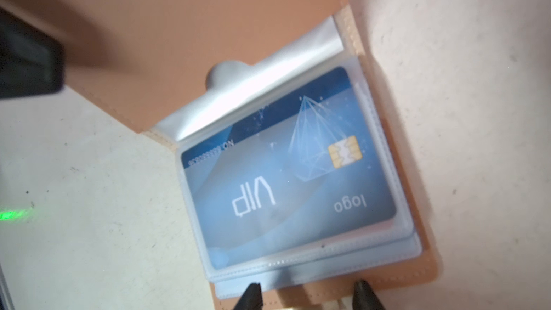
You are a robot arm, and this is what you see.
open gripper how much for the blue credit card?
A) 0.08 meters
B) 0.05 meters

B) 0.05 meters

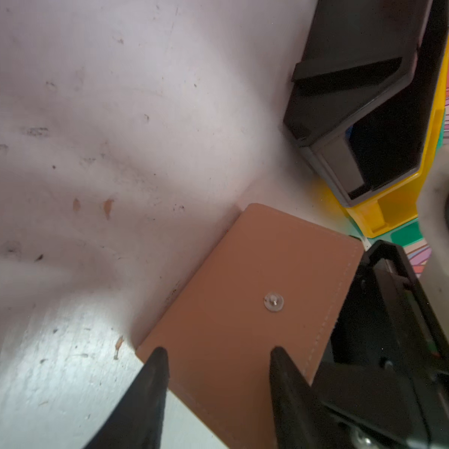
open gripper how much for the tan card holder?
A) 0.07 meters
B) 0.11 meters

A) 0.07 meters

